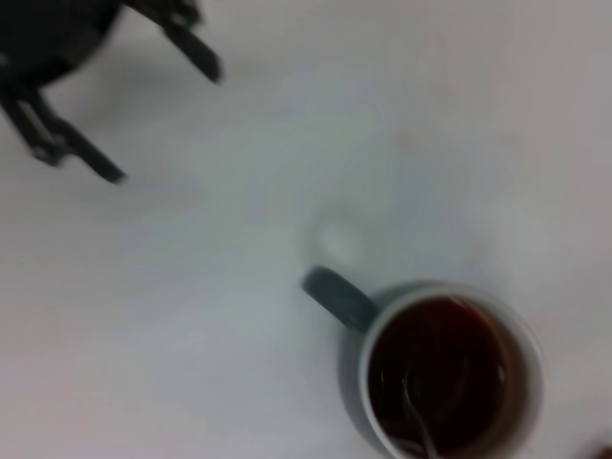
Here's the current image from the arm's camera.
quick q: the cup @ column 375, row 330 under 5.4 inches from the cam? Reply YES or NO. Answer: NO
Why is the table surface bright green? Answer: The table surface isn't bright green; it's a pale whitish grey.
If I'm looking through this camera, how far away is the spot at column 200, row 91? Report lengths in inches. No need to be exact. Don't use digits. Answer: Fourteen inches
Can you tell how far the spot at column 595, row 229 is from the camera? Report lengths in inches. No need to be exact. Don't use digits. Answer: Thirteen inches
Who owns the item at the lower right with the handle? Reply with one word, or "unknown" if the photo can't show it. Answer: Unknown
Can you estimate how far the spot at column 529, row 270 is from the spot at column 73, row 90? Report lengths in inches. No need to be exact. Don't use digits. Answer: Twelve inches
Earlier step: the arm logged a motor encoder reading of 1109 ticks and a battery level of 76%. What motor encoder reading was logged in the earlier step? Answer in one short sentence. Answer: The motor encoder reading was 1109 ticks.
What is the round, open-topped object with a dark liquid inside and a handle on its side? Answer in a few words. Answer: A mug with a dark drink
